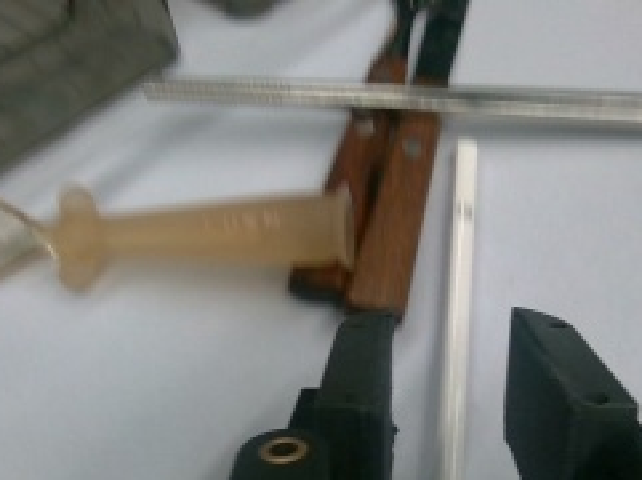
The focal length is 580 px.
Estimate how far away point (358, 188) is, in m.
0.171
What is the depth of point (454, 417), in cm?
14.8
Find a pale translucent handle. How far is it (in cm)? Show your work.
Position in the image: (291, 230)
Edges: (49, 238), (350, 238)
Size in pixels = 350 - 49 = 301 px
Actual size ≈ 7.9 cm
Distance from the camera = focal length * actual size / size in pixels = 580 * 7.9 / 301 = 15.2 cm
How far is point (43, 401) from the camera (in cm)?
14.2
